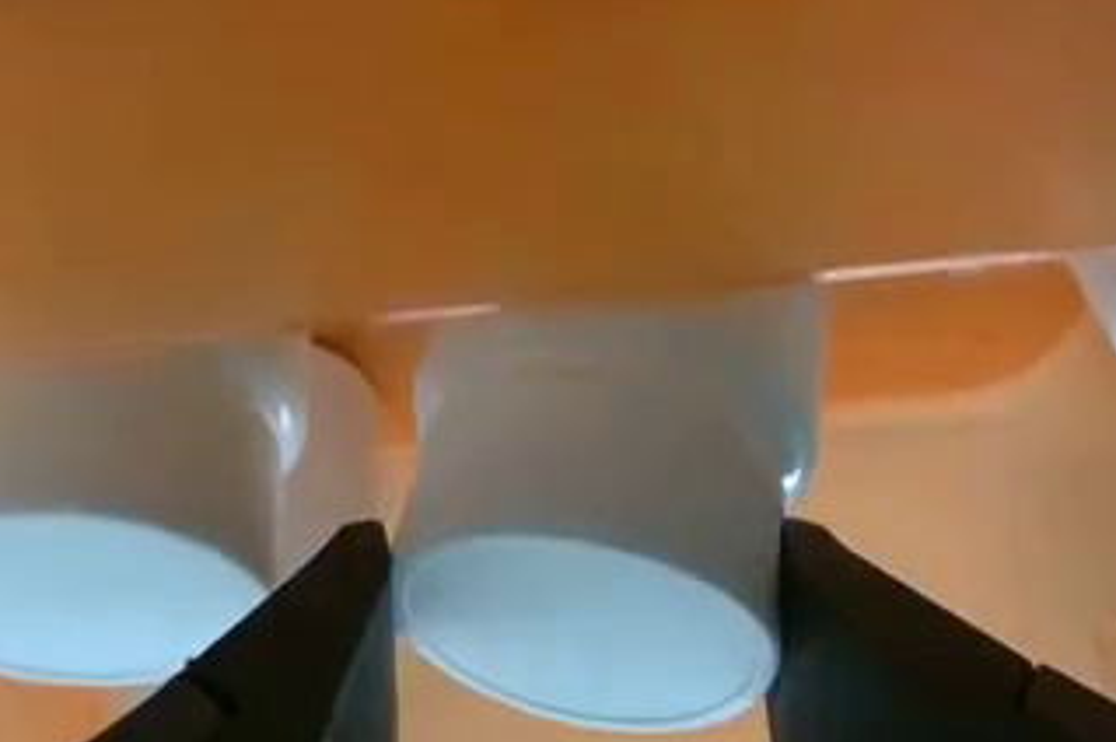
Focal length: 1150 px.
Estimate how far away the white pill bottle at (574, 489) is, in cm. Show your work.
Actual size ≈ 3.2 cm
Edges: (417, 467), (780, 519)
Size in the image = √((780 - 417)² + (519 - 467)²) = 367 px
Depth = focal length · actual size / size in the image = 1150 · 3.2 / 367 = 10.0 cm
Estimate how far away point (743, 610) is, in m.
0.093
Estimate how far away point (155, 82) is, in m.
0.107
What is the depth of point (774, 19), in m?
0.107
